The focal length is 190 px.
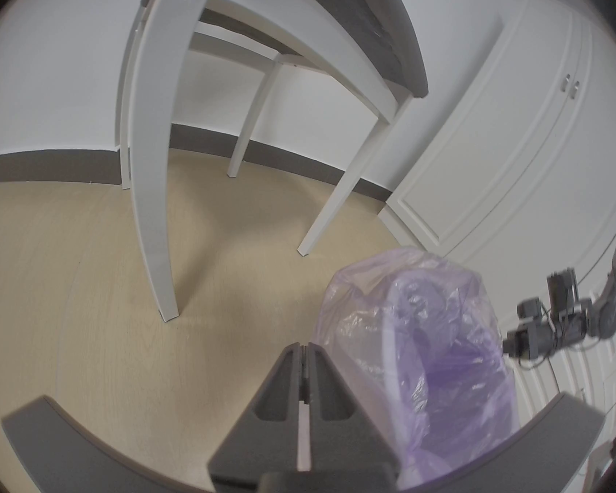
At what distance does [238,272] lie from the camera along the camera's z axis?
14.07 inches

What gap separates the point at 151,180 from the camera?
9.9 cm

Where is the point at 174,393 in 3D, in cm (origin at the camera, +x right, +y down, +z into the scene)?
(-17.4, 19.4, 17.2)

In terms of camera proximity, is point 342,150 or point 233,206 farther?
point 342,150

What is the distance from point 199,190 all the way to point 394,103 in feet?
1.627

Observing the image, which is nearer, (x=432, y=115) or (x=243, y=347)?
(x=243, y=347)

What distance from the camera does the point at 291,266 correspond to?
43.7 centimetres

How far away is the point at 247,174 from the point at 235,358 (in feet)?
1.954

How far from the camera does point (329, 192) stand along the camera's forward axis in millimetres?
883

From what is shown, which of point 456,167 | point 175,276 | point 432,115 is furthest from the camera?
point 432,115

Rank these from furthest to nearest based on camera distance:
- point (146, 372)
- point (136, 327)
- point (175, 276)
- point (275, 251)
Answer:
point (275, 251) → point (175, 276) → point (136, 327) → point (146, 372)

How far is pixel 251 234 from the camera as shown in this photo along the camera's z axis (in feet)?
1.473

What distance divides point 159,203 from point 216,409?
26.1cm

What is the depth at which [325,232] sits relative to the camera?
61.3cm

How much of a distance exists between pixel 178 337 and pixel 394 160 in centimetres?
121.5

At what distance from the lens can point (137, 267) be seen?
0.255m

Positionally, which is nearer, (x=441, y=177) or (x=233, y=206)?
(x=233, y=206)

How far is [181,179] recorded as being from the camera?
461 mm

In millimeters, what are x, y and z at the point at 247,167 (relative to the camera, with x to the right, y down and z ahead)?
(-232, -308, 684)

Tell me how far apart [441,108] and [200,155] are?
4.025 ft

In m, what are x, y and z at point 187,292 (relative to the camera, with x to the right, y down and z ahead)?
(-0.204, 0.077, 0.279)

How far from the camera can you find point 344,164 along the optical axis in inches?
36.09

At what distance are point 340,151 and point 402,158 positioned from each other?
43.9 cm
